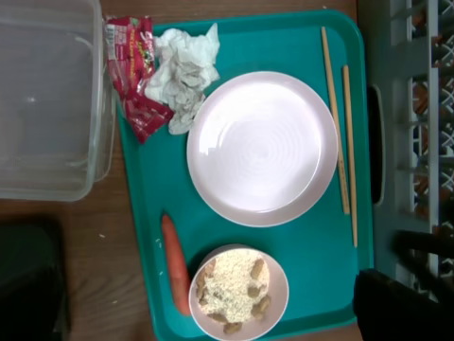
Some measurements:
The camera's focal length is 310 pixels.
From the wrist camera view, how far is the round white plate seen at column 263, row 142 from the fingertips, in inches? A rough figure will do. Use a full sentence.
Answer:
The distance from the fingertips to the round white plate seen at column 263, row 142 is 12 inches.
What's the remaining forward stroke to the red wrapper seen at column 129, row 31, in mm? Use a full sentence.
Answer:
The approach-axis offset between the TCP and the red wrapper seen at column 129, row 31 is 283 millimeters.
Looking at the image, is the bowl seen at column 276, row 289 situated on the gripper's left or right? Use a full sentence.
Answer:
Relative to the gripper, the bowl seen at column 276, row 289 is on the right.
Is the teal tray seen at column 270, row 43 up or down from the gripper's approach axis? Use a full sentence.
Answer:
For pointing at the teal tray seen at column 270, row 43, the required vertical shift in gripper coordinates is up.
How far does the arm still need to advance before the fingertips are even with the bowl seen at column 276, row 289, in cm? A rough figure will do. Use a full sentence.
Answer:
The forward distance from the fingertips along the gripper's pointing direction to the bowl seen at column 276, row 289 is 21 centimeters.
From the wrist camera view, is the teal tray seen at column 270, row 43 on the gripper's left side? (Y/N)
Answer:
N
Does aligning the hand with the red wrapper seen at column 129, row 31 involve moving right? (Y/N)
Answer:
N
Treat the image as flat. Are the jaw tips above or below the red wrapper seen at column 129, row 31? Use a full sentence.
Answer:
The jaw tips appear below the red wrapper seen at column 129, row 31 in the image.
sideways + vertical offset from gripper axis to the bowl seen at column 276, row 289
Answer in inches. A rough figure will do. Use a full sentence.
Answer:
To line the gripper up with the bowl seen at column 276, row 289 in its own frame, it should move 3 inches to the right and 9 inches down.
